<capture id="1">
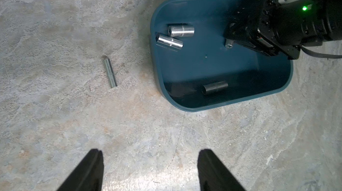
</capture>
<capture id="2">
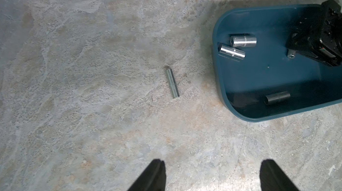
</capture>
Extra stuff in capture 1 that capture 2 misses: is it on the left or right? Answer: right
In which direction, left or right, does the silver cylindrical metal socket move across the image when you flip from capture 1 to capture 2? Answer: right
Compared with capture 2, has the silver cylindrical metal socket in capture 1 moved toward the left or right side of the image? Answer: left
